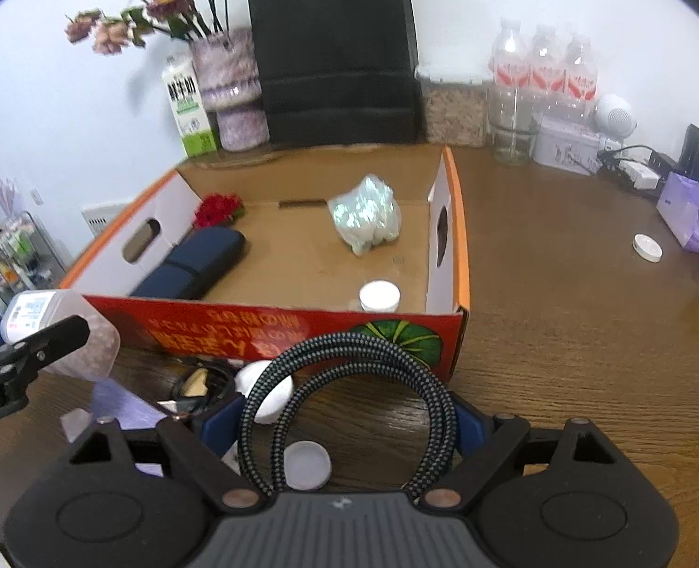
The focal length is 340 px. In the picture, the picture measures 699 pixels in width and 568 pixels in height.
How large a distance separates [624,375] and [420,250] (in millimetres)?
211

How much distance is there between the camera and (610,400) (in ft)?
0.599

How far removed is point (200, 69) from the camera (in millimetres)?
493

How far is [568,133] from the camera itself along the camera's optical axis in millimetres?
405

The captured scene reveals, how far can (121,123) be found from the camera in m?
0.743

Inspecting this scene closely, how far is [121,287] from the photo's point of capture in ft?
0.966

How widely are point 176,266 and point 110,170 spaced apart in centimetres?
91.4

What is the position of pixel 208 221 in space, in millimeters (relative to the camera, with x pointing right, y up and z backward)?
(-162, 75, -370)

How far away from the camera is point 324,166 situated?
36.3 cm

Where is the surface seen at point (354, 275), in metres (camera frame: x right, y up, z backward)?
(0.004, 0.007, -0.300)

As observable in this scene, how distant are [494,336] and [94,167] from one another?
1.240m

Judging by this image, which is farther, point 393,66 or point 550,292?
point 393,66

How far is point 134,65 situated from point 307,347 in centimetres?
92.0

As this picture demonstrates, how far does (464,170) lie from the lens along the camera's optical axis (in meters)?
0.441

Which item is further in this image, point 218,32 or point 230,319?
point 218,32

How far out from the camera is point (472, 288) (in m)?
0.275

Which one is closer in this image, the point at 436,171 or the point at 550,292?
the point at 550,292

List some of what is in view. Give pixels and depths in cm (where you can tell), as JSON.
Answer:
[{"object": "crumpled clear bag", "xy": [366, 215]}, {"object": "brown desk", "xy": [551, 315], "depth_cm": 24.4}, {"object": "coiled braided cable", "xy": [350, 384]}, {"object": "cardboard box", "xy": [232, 326], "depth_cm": 20.3}, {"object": "dark blue case", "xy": [195, 266], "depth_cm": 29.2}, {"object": "white round lid", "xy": [379, 296], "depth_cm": 26.3}]
